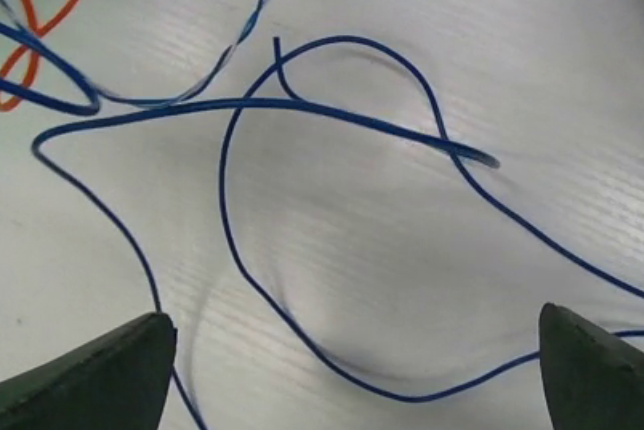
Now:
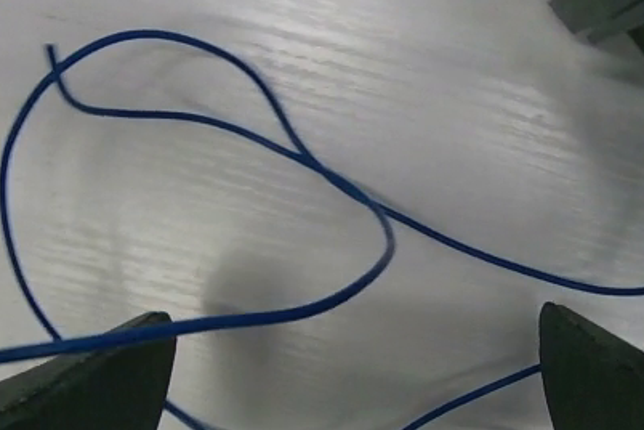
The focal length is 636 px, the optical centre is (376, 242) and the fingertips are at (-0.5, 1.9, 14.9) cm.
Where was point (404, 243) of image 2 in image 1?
[516, 238]
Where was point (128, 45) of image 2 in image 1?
[336, 48]
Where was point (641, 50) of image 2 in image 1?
out of view
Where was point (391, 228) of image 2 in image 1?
[507, 224]
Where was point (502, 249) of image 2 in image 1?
[595, 259]
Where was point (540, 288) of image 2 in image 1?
[618, 294]
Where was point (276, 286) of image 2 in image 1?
[404, 252]
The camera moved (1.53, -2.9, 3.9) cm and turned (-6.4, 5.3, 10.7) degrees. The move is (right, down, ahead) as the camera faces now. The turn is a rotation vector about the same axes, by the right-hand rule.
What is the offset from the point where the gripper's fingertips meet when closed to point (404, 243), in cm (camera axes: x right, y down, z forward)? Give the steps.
In image 1: (516, 238)
Lens distortion: small
Corrected for the turn = (516, 238) rotated by (6.4, -5.3, -10.7) degrees = (447, 147)
Shift in y = 147 - 243 = -96 px
Pixels from centre = 147 - 242 = -95 px
Depth = (focal length * move down - pixels from centre * move ahead) / shift = (636 * (-2.9) - (-95) * 3.9) / (-96) = (-1844.4 - (-370.5)) / (-96) = -1473.9 / (-96) = 15.4 cm
Right of the camera = (x - centre x) * depth / focal length = (404 - 376) * 15.4 / 636 = 0.7 cm
Down from the camera = (y - centre y) * depth / focal length = (243 - 242) * 15.4 / 636 = 0.0 cm
Offset = (right, down, depth) - fingertips = (0.7, 0.0, 15.4) - (-0.5, 1.9, 14.9) = (1.2, -1.9, 0.5) cm
Between the fingers? no
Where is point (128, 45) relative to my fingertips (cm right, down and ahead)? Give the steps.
In image 1: (336, 48)
Lens distortion: small
Corrected for the turn = (336, 48) rotated by (6.4, -5.3, -10.7) degrees = (229, -18)
Shift in x = 229 - 128 = 101 px
Pixels from centre = 229 - 376 = -147 px
Depth = (focal length * move right - pixels from centre * move ahead) / shift = (636 * 1.53 - (-147) * 3.9) / 101 = (973.08 - (-573.3)) / 101 = 1546.38 / 101 = 15.3 cm
Right of the camera = (x - centre x) * depth / focal length = (128 - 376) * 15.3 / 636 = -6.0 cm
Down from the camera = (y - centre y) * depth / focal length = (45 - 242) * 15.3 / 636 = -4.7 cm
Offset = (right, down, depth) - fingertips = (-6.0, -4.7, 15.3) - (-0.5, 1.9, 14.9) = (-5.5, -6.6, 0.4) cm
Between the fingers? no
